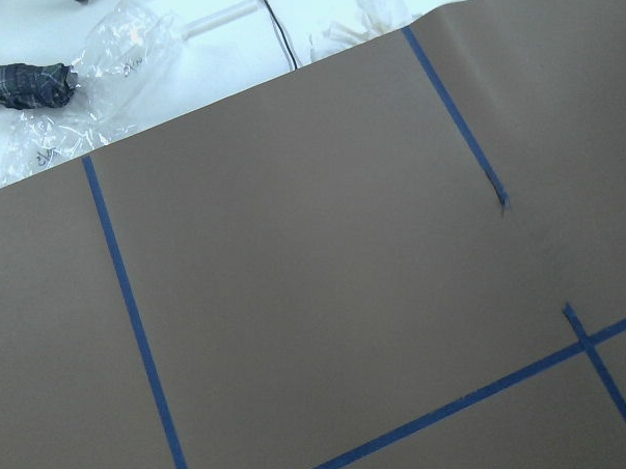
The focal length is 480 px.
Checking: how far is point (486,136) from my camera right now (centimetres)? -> Its depth is about 53.9 centimetres.
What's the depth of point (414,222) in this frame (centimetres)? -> It's about 51.4 centimetres away.
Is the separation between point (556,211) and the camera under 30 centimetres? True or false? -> False
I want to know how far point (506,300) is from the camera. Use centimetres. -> Somewhere near 48.8 centimetres.
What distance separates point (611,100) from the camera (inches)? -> I'd estimate 21.5 inches.
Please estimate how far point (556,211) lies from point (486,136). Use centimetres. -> roughly 11.0 centimetres
